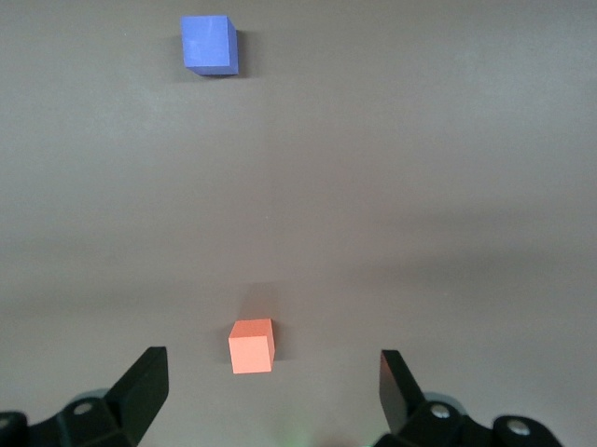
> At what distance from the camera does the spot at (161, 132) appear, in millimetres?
about 545 mm
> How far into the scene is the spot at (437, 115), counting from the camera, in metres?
about 0.533 m
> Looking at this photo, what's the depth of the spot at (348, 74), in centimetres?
about 52.1 cm
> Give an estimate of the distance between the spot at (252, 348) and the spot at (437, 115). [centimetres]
about 45.3 cm
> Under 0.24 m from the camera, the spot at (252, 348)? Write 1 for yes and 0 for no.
0
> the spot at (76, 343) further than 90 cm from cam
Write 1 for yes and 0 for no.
0
